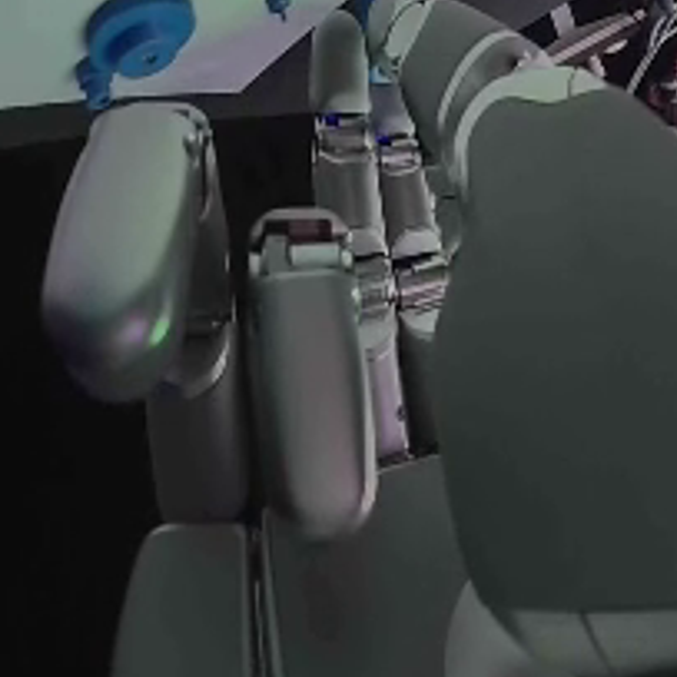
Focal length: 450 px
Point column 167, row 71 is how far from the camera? About 30.0 cm.
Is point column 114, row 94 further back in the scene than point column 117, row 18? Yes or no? Yes.
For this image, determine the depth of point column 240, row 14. About 26.6 cm.
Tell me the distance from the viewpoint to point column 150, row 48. About 22.1 cm.
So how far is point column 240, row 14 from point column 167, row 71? About 7.0 cm.
